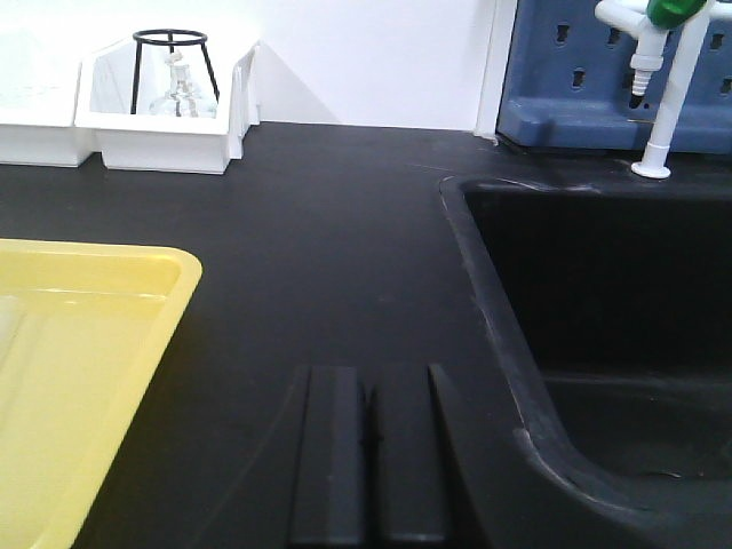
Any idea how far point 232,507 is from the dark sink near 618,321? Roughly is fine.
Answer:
74 cm
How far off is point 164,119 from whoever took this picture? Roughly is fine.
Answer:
59 cm
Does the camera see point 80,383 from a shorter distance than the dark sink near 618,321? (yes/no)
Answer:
Yes
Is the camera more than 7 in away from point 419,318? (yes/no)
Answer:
Yes
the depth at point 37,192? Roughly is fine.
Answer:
57 cm
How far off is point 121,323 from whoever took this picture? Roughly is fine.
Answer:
39 cm
